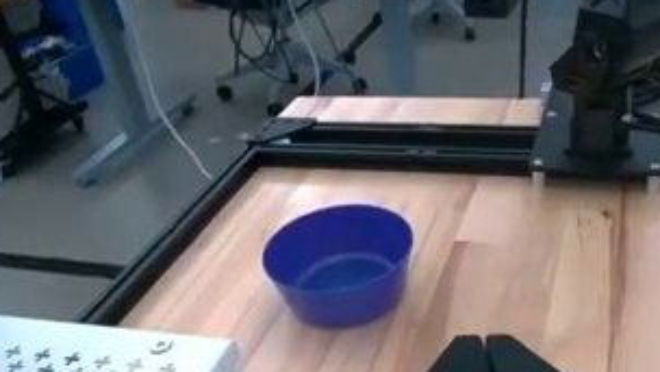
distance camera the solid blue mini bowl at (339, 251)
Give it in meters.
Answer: 0.612 m
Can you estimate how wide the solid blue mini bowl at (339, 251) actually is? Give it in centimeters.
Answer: 11.7 cm
